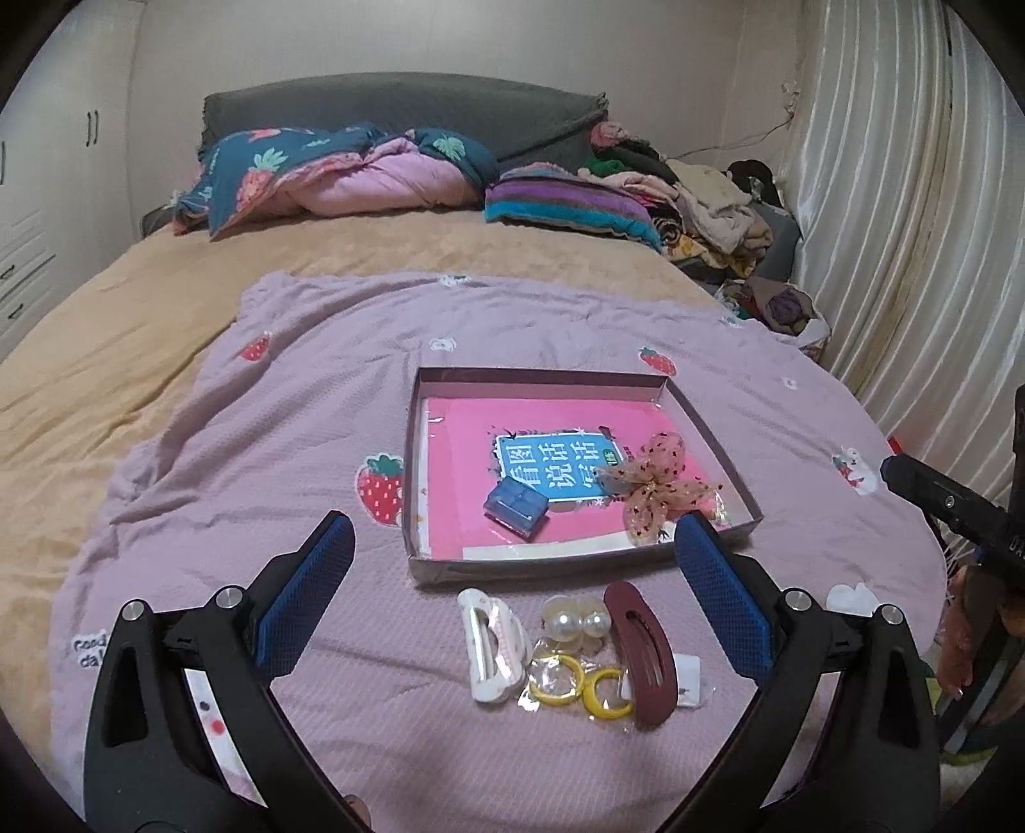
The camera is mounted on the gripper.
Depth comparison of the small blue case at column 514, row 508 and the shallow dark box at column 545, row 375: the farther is the shallow dark box.
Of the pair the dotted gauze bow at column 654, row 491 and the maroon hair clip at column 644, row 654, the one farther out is the dotted gauze bow.
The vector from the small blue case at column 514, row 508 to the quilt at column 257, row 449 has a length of 244 millimeters.
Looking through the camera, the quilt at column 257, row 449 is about 314 millimeters away.
